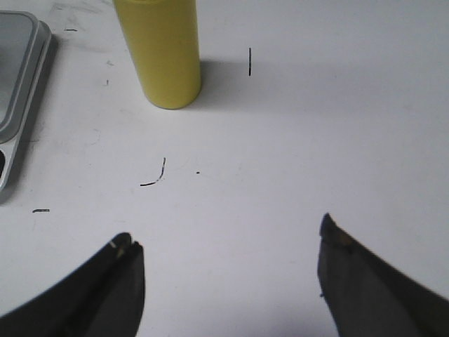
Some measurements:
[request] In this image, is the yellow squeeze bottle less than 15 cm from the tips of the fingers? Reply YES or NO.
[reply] NO
